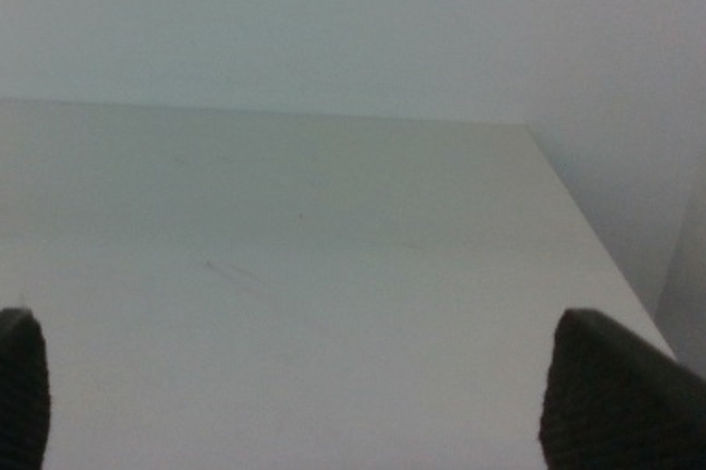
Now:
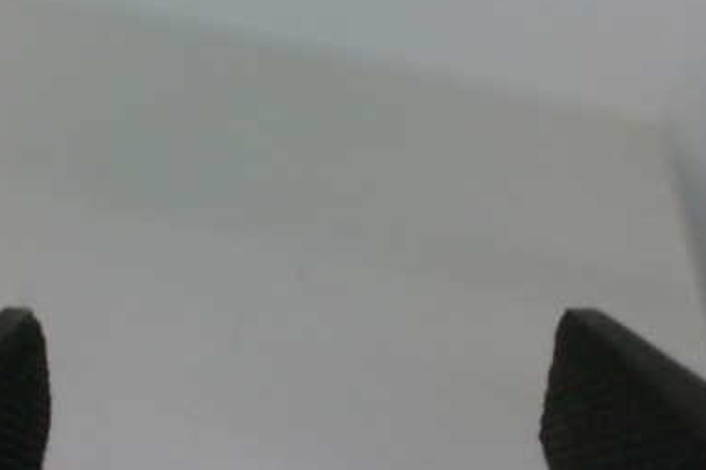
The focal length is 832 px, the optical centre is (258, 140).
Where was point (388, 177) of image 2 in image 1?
[281, 178]
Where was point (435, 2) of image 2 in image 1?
[305, 27]
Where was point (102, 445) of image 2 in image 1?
hidden
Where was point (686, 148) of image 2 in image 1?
[558, 140]
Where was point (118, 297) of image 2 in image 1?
[14, 294]
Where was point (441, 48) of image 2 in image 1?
[318, 72]
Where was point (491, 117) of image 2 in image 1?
[374, 126]
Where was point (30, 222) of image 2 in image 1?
out of view
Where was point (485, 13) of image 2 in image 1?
[352, 32]
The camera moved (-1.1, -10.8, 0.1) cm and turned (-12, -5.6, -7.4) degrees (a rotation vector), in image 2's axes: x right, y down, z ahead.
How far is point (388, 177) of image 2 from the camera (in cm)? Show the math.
In image 1: (281, 178)
Lens distortion: small
Corrected for the turn = (281, 178) rotated by (12, 5.6, 7.4) degrees = (370, 11)
Disparity in y = 11 - 177 = -166 px
Pixels from centre = 11 - 140 = -129 px
Depth = (focal length * move down - pixels from centre * move ahead) / disparity = (832 * (-10.8) - (-129) * 0.1) / (-166) = (-8985.6 - (-12.9)) / (-166) = -8972.7 / (-166) = 54.1 cm
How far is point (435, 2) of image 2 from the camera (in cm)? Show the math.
In image 1: (305, 27)
Lens distortion: small
Corrected for the turn = (305, 27) rotated by (12, 5.6, 7.4) degrees = (419, -147)
Disparity in y = -147 - 2 = -149 px
Pixels from centre = -147 - 140 = -287 px
Depth = (focal length * move down - pixels from centre * move ahead) / disparity = (832 * (-10.8) - (-287) * 0.1) / (-149) = (-8985.6 - (-28.7)) / (-149) = -8956.9 / (-149) = 60.1 cm
